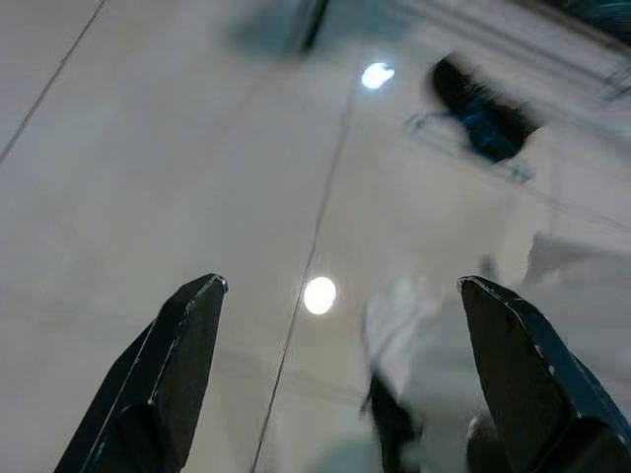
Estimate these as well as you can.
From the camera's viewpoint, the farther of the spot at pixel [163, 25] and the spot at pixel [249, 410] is the spot at pixel [163, 25].
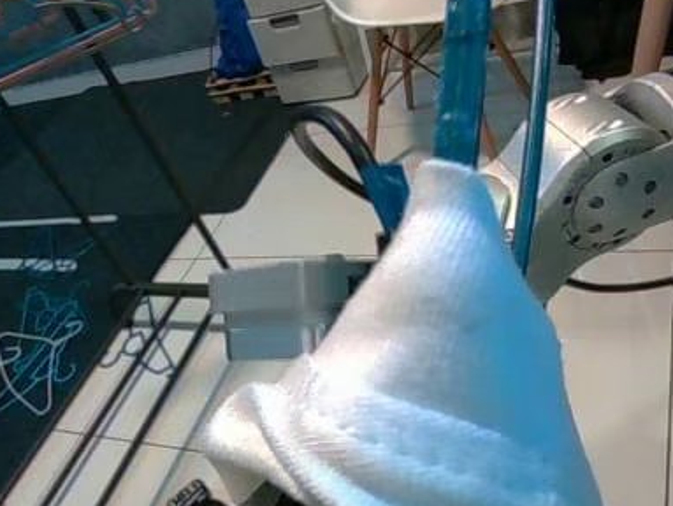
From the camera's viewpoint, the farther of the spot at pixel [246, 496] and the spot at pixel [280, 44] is the spot at pixel [280, 44].
